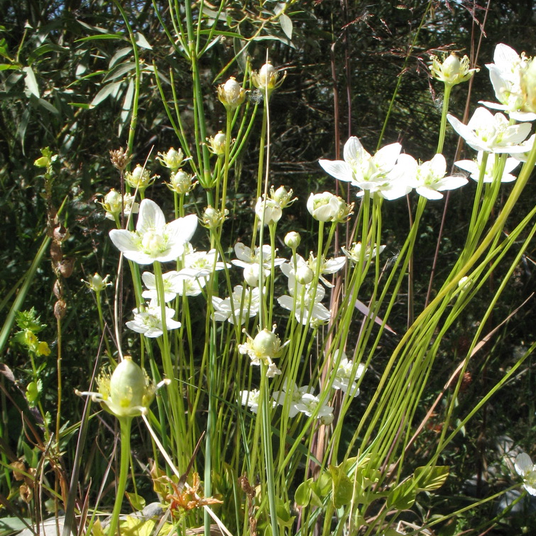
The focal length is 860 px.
- Tell me the distance from the viewpoint to the small white bloom at <366, 168>. (in cm) No need to be exact.
- 25 cm
- How far from the camera would you say the white flower at <154, 236> is, in cm? No need to be exact.
- 24 cm
- Roughly how far is the white flower at <154, 236> from the small white bloom at <366, 168> in the actual scene, in cm? No need to be exact.
- 7 cm
